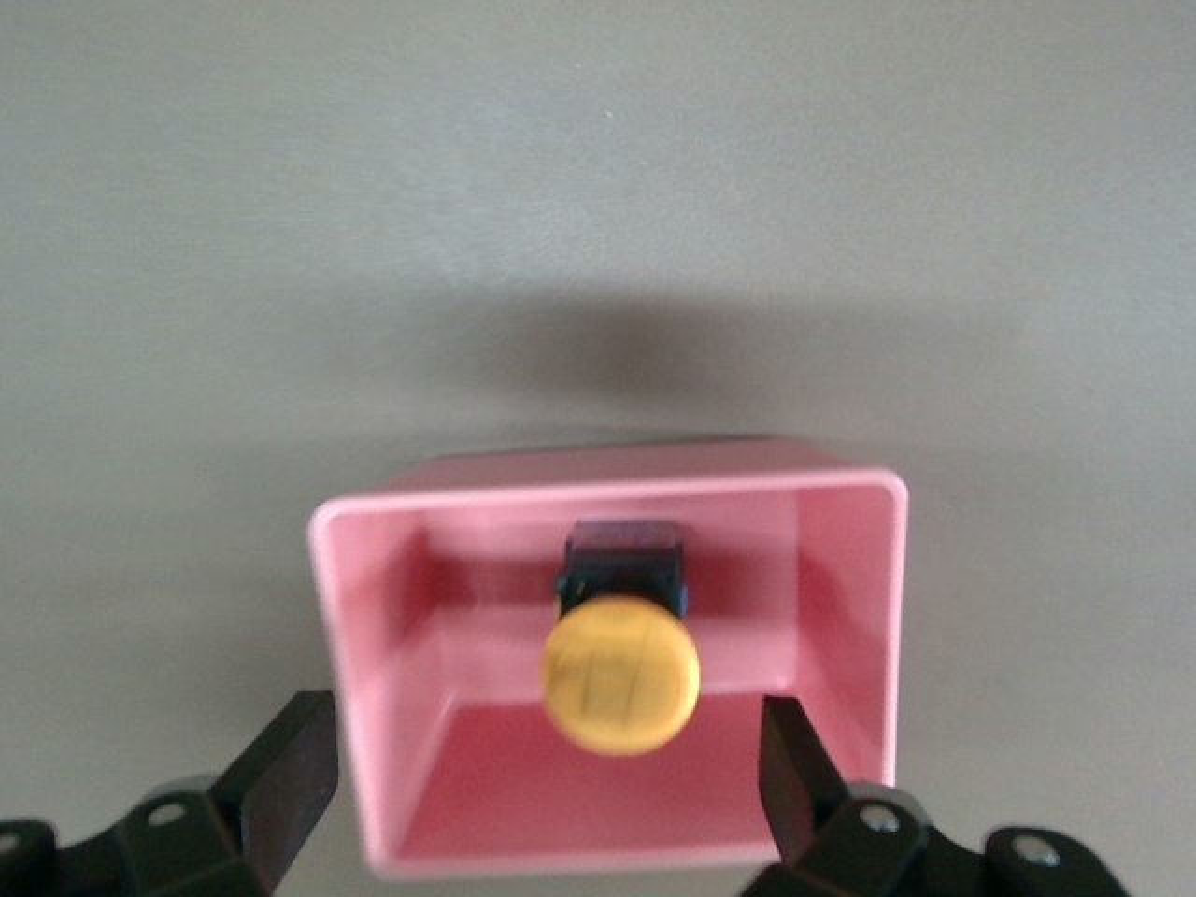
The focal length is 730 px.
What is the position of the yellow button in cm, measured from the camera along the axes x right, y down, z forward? (0.4, 5.4, 17.3)
